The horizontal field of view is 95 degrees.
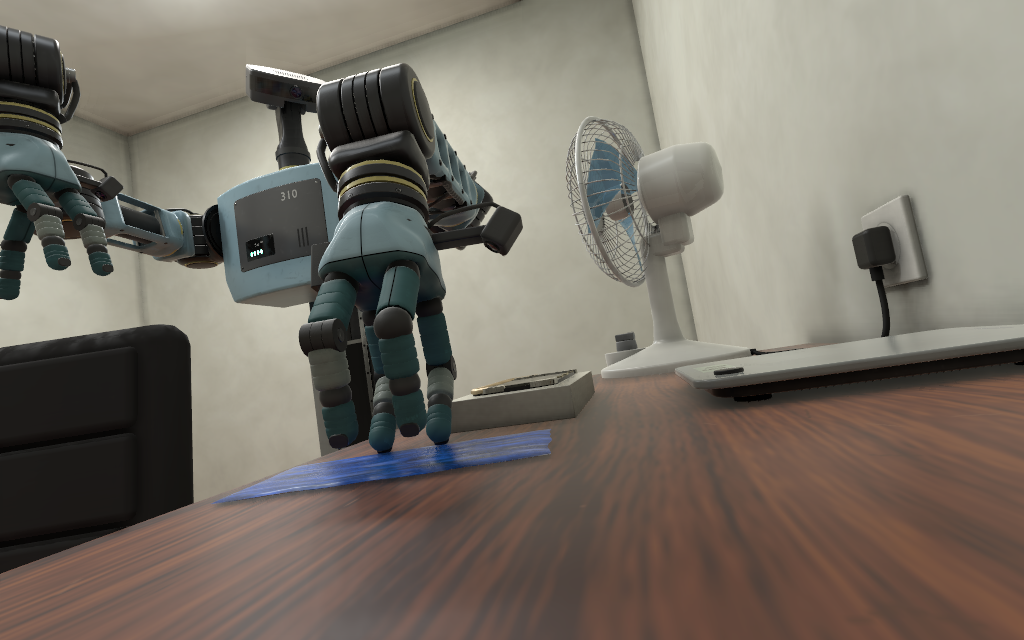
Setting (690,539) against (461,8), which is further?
(461,8)

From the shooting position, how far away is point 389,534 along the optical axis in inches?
5.78

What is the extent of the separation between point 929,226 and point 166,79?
3.327 metres

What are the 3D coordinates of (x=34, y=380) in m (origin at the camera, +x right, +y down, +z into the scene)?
(-0.543, 0.069, 0.539)

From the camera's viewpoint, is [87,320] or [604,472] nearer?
[604,472]

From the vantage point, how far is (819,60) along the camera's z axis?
586 millimetres

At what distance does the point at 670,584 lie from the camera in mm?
91

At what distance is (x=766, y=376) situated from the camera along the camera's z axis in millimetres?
271

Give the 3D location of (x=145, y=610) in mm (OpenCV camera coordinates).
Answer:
(-91, 72, 118)

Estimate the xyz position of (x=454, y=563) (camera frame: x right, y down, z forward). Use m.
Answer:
(-0.014, 0.060, 0.117)

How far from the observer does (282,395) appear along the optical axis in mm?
2645

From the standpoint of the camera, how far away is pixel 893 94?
456mm

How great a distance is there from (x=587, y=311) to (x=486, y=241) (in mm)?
1982

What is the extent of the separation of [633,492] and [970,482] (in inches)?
3.24

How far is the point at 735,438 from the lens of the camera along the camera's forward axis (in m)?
0.200

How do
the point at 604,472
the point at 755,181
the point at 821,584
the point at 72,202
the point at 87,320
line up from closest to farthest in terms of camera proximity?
the point at 821,584, the point at 604,472, the point at 72,202, the point at 755,181, the point at 87,320

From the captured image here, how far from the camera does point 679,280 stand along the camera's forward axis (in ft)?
7.068

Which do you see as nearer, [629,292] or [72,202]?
[72,202]

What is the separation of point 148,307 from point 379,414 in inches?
133.07

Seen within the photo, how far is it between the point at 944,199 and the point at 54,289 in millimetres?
3462

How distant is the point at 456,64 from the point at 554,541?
108.45 inches

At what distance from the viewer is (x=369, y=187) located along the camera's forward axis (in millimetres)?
296

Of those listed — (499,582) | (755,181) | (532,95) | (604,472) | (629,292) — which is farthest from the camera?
(532,95)
